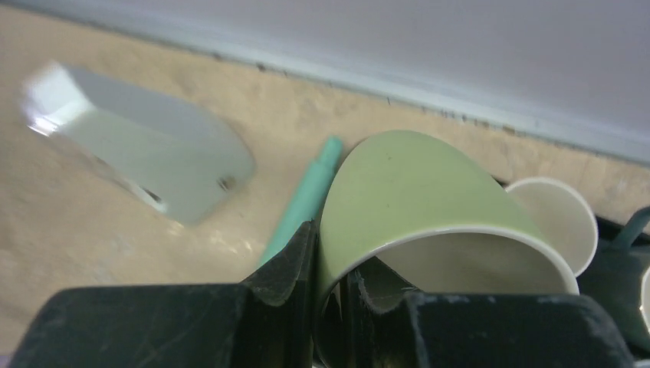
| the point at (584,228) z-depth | 257 millimetres |
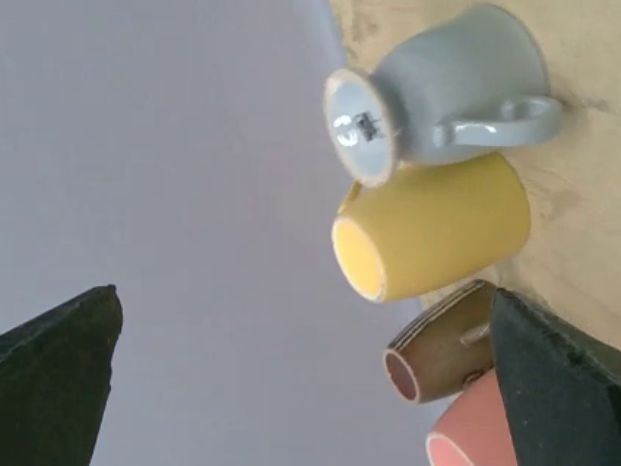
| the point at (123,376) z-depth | 492 millimetres |
